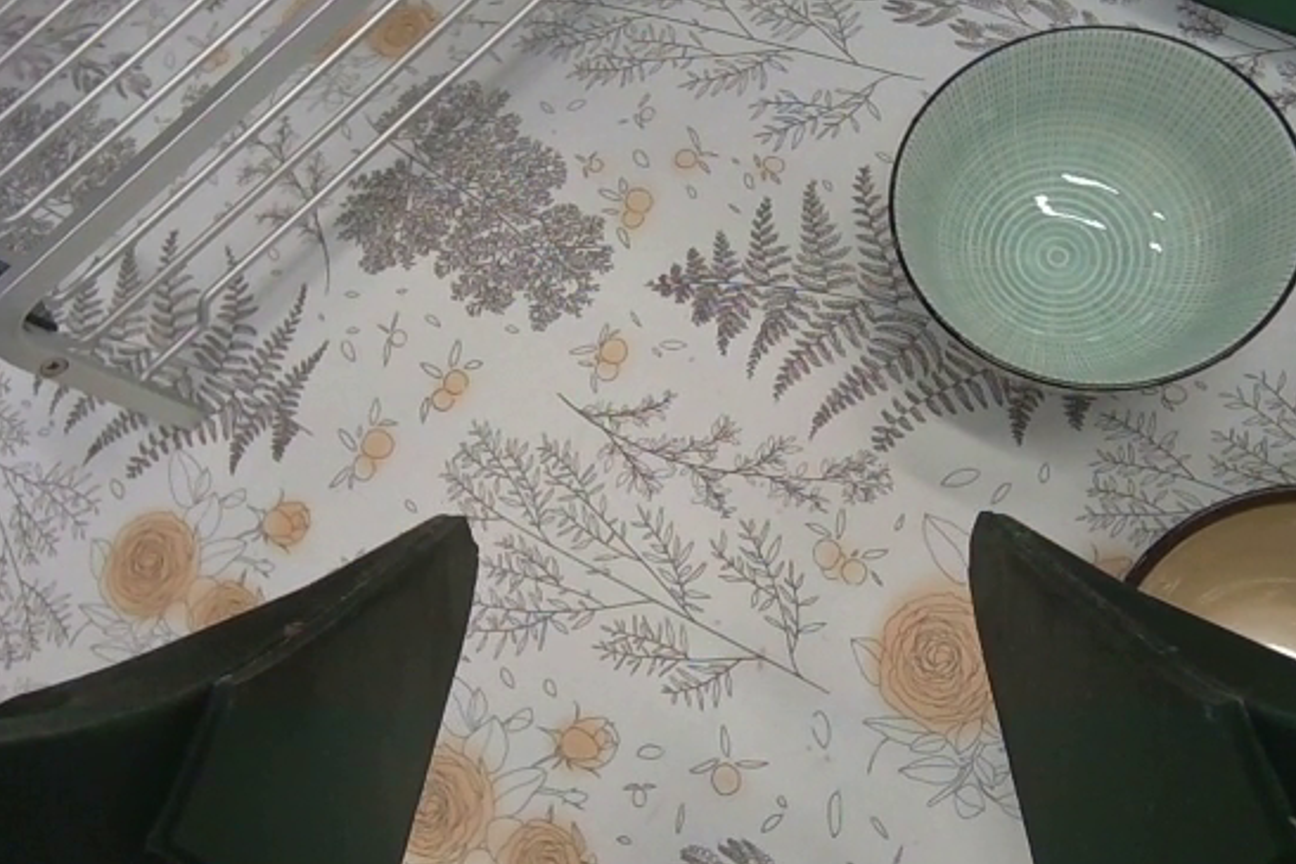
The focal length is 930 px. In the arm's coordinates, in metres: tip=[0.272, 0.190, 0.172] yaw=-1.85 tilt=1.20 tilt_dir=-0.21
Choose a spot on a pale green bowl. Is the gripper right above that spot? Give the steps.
Pale green bowl: at (1100, 204)
Going straight down, the gripper lands at: (816, 629)
Error right in the image ≈ 0.098 m
Error up in the image ≈ 0.129 m
Image right, in the arm's axes = (cos(yaw), sin(yaw)) = (cos(-1.85), sin(-1.85)) = (-0.276, -0.961)
Image up, in the arm's axes = (-sin(yaw), cos(yaw)) = (0.961, -0.276)
Move = error right · image right + error up · image up = 0.098 · (-0.276, -0.961) + 0.129 · (0.961, -0.276) = (0.097, -0.130) m
New position = tip + move = (0.272, 0.190) + (0.097, -0.130) = (0.369, 0.060) m
Distance to move = √(0.097² + (-0.130)²) = 0.162 m
Lined up (within 0.02 m)? 0.162 ≥ 0.02, so no
